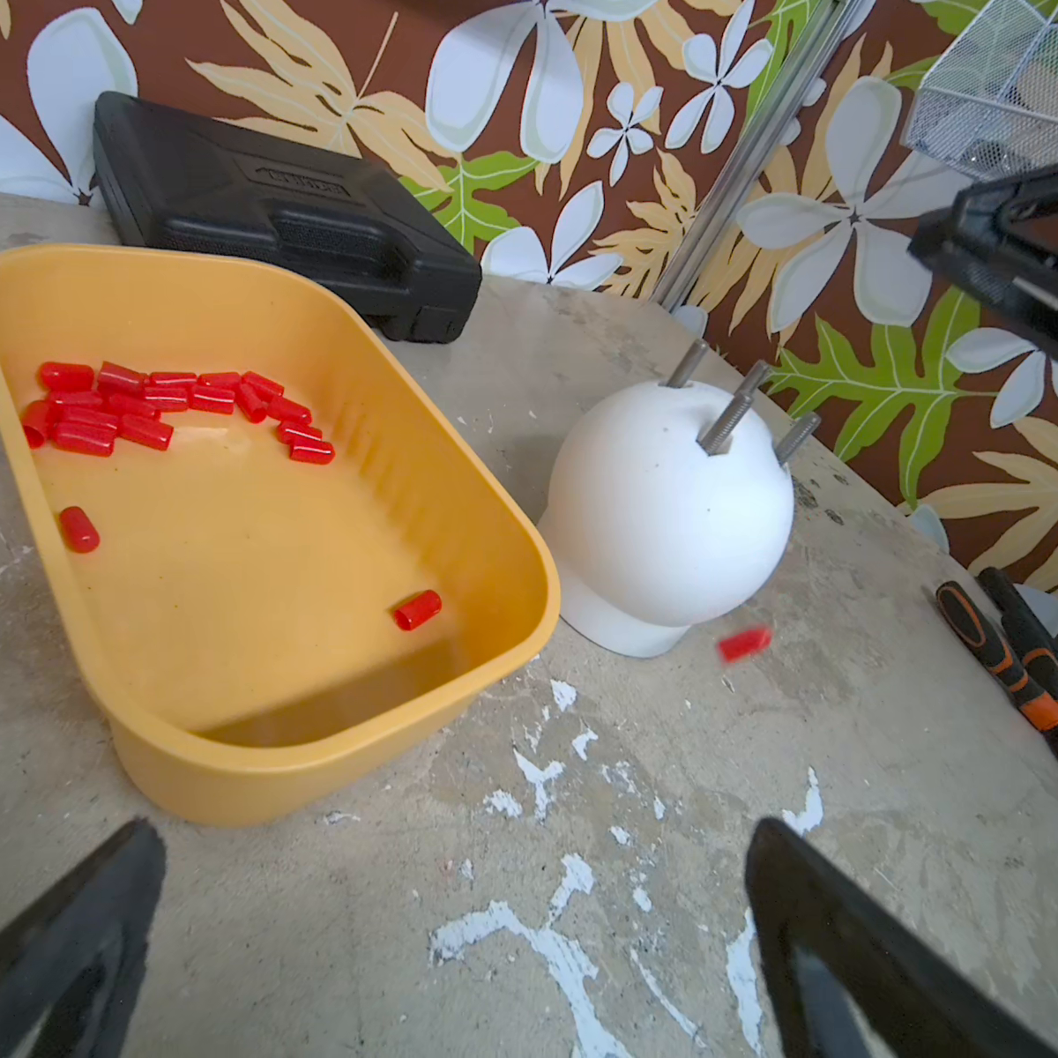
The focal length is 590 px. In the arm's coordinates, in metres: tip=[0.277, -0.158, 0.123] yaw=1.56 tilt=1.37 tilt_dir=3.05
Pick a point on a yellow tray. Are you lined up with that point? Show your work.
Yellow tray: pixel (258, 681)
Spot straight below the gripper: (313, 1038)
Error right in the image ≈ -0.041 m
Error up in the image ≈ 0.095 m
Image right, in the arm's axes = (cos(yaw), sin(yaw)) = (cos(1.56), sin(1.56)) = (0.011, 1.000)
Image up, in the arm's axes = (-sin(yaw), cos(yaw)) = (-1.000, 0.011)
Move = error right · image right + error up · image up = -0.041 · (0.011, 1.000) + 0.095 · (-1.000, 0.011) = (-0.095, -0.040) m
Target = tip + move = (0.277, -0.158) + (-0.095, -0.040) = (0.182, -0.198) m
Distance to move = √((-0.095)² + (-0.040)²) = 0.103 m
Lined up (within 0.02 m)? 0.103 ≥ 0.02, so no
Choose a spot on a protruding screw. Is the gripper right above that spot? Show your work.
Protruding screw: pixel (717, 435)
Spot straight below the gripper: (313, 1038)
Error right in the image ≈ 0.114 m
Error up in the image ≈ 0.175 m
Image right, in the arm's axes = (cos(yaw), sin(yaw)) = (cos(1.56), sin(1.56)) = (0.011, 1.000)
Image up, in the arm's axes = (-sin(yaw), cos(yaw)) = (-1.000, 0.011)
Move = error right · image right + error up · image up = 0.114 · (0.011, 1.000) + 0.175 · (-1.000, 0.011) = (-0.174, 0.116) m
Target = tip + move = (0.277, -0.158) + (-0.174, 0.116) = (0.103, -0.042) m
Distance to move = √((-0.174)² + 0.116²) = 0.209 m
Lined up (within 0.02 m)? 0.209 ≥ 0.02, so no
